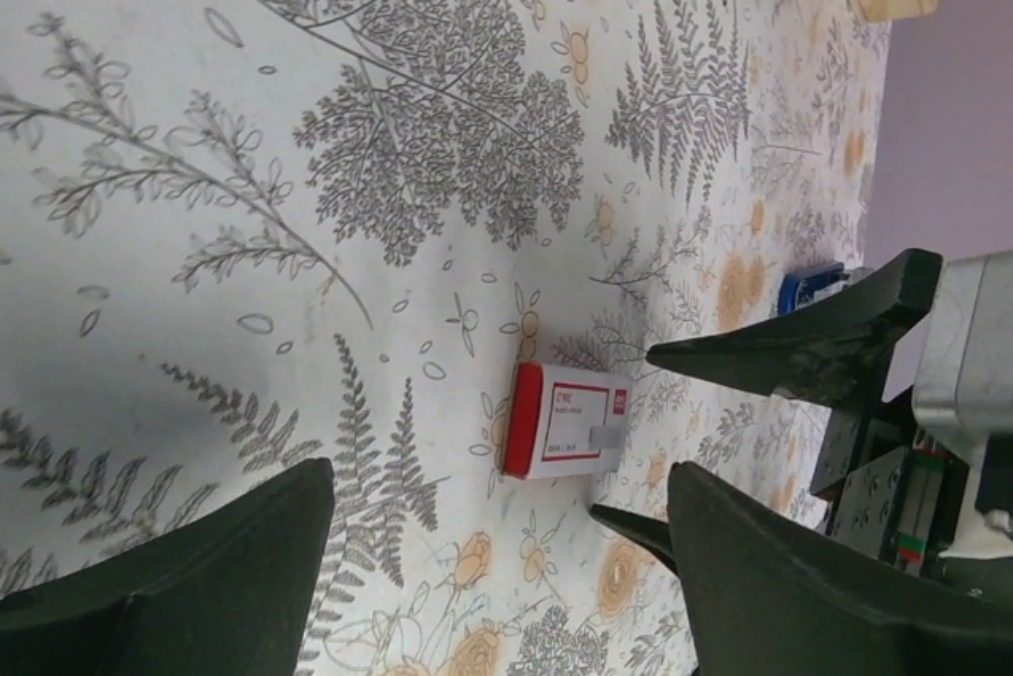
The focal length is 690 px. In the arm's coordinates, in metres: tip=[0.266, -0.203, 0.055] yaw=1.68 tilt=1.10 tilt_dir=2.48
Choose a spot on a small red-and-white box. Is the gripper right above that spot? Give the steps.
Small red-and-white box: at (570, 401)
Going straight down, the gripper lands at: (353, 437)
Gap right in the image ≈ 0.089 m
Gap up in the image ≈ -0.004 m
Image right, in the arm's axes = (cos(yaw), sin(yaw)) = (cos(1.68), sin(1.68)) = (-0.109, 0.994)
Image up, in the arm's axes = (-sin(yaw), cos(yaw)) = (-0.994, -0.109)
Move = gap right × image right + gap up × image up = 0.089 × (-0.109, 0.994) + (-0.004) × (-0.994, -0.109) = (-0.006, 0.089) m
Target = tip + move = (0.266, -0.203) + (-0.006, 0.089) = (0.260, -0.114) m
Distance to move = √((-0.006)² + 0.089²) = 0.089 m
Lined up (within 0.02 m)? 0.089 ≥ 0.02, so no
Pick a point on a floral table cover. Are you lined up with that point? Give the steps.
Floral table cover: at (232, 217)
Going straight down, the gripper lands at: (353, 437)
Gap right in the image ≈ -0.031 m
Gap up in the image ≈ 0.055 m
Image right, in the arm's axes = (cos(yaw), sin(yaw)) = (cos(1.68), sin(1.68)) = (-0.109, 0.994)
Image up, in the arm's axes = (-sin(yaw), cos(yaw)) = (-0.994, -0.109)
Move = gap right × image right + gap up × image up = -0.031 × (-0.109, 0.994) + 0.055 × (-0.994, -0.109) = (-0.051, -0.037) m
Target = tip + move = (0.266, -0.203) + (-0.051, -0.037) = (0.215, -0.240) m
Distance to move = √((-0.051)² + (-0.037)²) = 0.063 m
Lined up (within 0.02 m)? 0.063 ≥ 0.02, so no
